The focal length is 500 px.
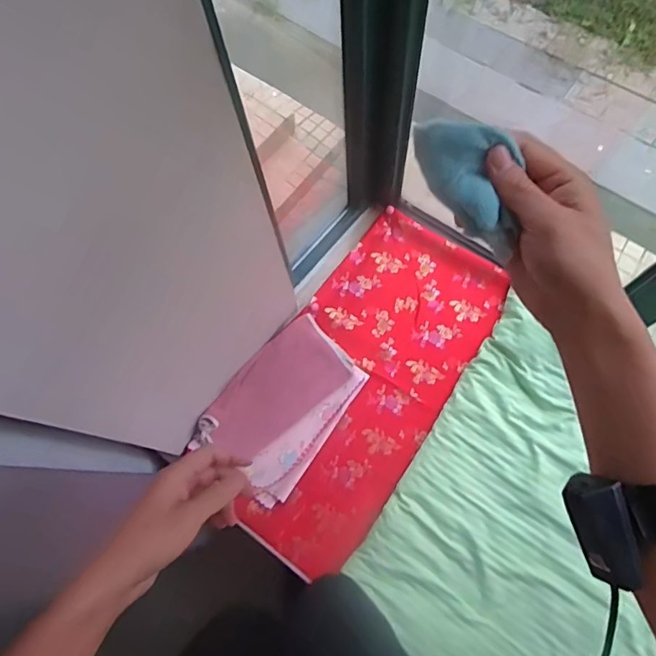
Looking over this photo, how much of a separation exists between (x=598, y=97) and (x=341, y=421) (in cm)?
216.0

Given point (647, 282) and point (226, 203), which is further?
point (647, 282)

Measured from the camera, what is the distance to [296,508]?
108.0 centimetres

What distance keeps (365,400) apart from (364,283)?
11.53 inches

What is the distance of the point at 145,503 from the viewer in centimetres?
43.6

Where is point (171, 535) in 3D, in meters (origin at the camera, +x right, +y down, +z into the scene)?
(-0.130, 0.172, 0.430)

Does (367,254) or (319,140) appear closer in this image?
(367,254)

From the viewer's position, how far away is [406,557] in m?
0.986

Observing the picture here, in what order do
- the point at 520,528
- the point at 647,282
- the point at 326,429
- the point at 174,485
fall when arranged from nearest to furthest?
the point at 174,485 < the point at 647,282 < the point at 520,528 < the point at 326,429

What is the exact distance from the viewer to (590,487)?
1.062 ft

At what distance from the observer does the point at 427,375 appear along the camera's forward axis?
1154 millimetres

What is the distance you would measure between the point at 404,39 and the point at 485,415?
0.765m

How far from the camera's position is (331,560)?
3.563 feet

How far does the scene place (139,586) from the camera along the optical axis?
0.426 m

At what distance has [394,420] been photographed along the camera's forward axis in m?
1.118

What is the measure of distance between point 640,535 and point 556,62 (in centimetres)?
267.8

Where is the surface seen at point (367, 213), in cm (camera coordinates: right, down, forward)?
(10.3, -30.2, 128.7)

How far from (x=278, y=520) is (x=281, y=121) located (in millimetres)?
1222

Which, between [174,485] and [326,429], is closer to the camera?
[174,485]

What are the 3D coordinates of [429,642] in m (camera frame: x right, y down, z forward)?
(0.191, 0.588, 0.956)

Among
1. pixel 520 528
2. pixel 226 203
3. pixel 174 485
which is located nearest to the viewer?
pixel 174 485

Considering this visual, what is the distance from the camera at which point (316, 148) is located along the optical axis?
1.712m

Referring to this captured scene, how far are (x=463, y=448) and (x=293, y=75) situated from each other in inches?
75.44
